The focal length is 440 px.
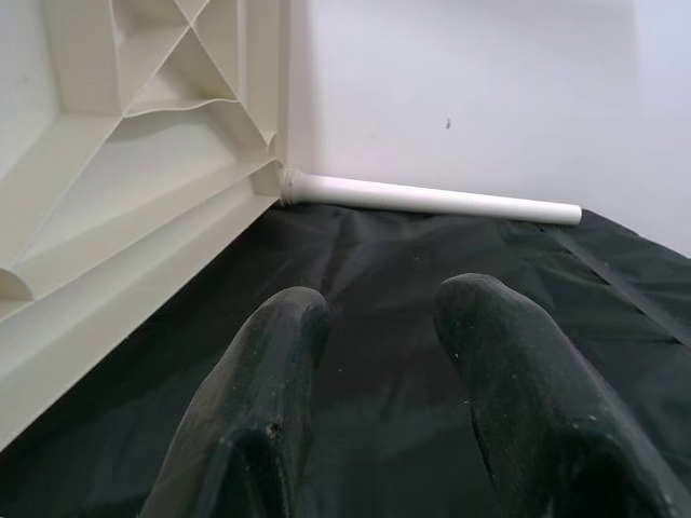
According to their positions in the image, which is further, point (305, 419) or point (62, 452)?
point (62, 452)

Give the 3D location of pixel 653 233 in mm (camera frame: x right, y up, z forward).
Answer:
(388, 23, 541)

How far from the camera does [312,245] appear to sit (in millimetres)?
414

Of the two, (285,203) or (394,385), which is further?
(285,203)

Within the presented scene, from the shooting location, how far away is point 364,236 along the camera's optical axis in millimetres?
440

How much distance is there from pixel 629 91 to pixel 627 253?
0.627 ft

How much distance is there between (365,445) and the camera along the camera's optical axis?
0.181 m

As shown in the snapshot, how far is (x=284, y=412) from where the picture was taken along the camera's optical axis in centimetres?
6.2

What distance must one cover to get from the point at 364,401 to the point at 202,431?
157mm

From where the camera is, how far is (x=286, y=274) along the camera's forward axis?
1.129 ft

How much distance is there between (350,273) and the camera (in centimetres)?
35.4

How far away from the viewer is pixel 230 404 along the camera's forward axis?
0.060 metres

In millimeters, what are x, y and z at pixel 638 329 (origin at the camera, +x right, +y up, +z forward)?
(195, -51, 286)

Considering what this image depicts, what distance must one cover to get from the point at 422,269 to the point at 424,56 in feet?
0.872

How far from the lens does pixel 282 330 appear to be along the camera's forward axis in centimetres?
7.5

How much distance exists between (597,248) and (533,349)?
18.16 inches

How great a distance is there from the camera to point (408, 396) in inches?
8.29

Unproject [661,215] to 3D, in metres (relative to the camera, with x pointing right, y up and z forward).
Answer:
(0.391, 0.045, 0.533)

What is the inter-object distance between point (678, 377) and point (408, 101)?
38.2 cm

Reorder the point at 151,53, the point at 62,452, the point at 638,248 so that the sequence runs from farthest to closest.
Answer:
the point at 638,248
the point at 151,53
the point at 62,452

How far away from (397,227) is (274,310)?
0.405m

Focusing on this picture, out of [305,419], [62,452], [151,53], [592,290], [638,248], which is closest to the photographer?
[305,419]

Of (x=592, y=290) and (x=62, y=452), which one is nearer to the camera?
(x=62, y=452)
